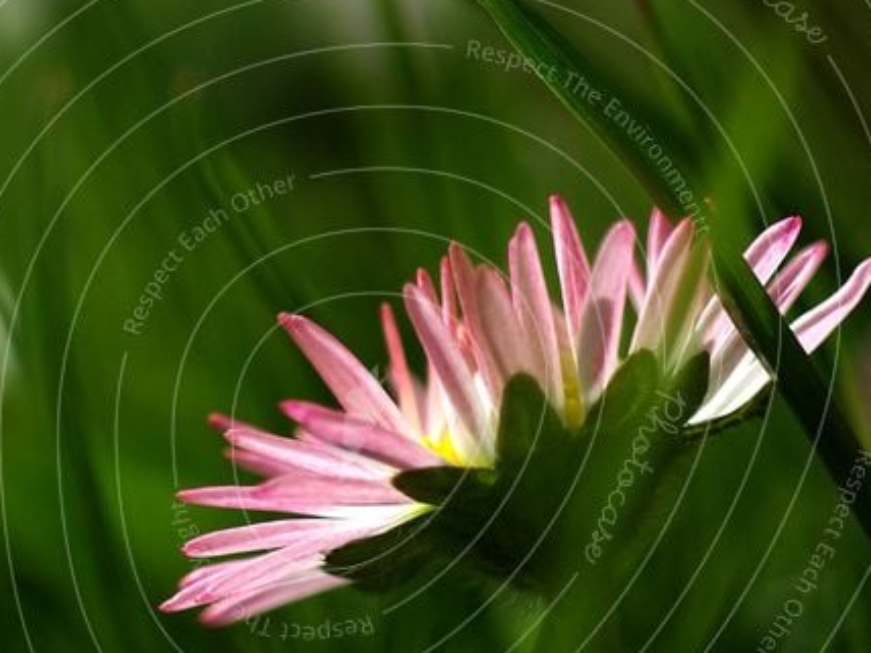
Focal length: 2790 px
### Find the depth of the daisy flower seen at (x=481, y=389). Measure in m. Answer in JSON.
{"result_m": 0.092}

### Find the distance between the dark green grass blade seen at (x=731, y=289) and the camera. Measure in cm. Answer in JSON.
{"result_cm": 9.3}

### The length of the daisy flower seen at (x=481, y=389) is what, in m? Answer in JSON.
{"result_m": 0.025}

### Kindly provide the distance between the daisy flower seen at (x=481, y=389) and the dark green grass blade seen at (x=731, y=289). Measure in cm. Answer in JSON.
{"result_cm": 0.9}

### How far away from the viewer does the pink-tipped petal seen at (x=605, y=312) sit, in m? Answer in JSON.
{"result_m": 0.094}

